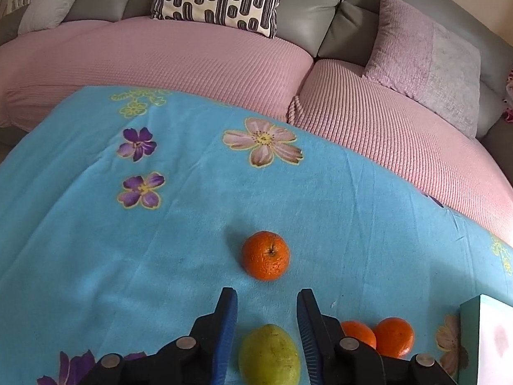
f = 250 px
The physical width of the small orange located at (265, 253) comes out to 3.5 centimeters.
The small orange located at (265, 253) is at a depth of 17.7 centimeters.
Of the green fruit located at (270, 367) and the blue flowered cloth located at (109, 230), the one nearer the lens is the green fruit.
